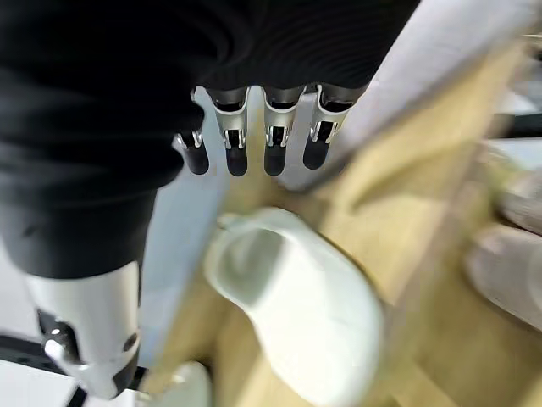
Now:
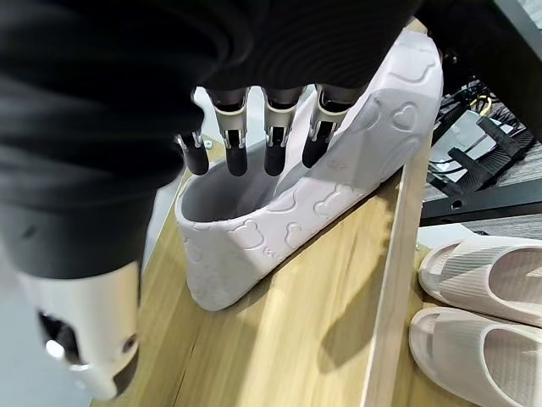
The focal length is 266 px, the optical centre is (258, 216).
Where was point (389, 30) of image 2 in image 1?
on the gripper
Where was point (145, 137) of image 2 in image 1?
on the gripper
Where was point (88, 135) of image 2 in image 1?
on the gripper
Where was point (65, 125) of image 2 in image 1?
on the gripper
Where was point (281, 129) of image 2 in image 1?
on the gripper
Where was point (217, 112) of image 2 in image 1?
on the gripper
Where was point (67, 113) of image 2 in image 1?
on the gripper
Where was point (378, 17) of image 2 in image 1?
on the gripper
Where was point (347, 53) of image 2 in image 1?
on the gripper
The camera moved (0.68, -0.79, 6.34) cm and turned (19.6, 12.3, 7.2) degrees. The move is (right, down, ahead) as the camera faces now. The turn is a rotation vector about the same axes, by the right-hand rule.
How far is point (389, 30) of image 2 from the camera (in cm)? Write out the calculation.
Same point in image 1: it moves with the camera, so can't triangulate
Estimated depth: about 6.6 cm
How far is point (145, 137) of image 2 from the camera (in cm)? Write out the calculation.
Same point in image 1: it moves with the camera, so can't triangulate
Estimated depth: about 5.2 cm
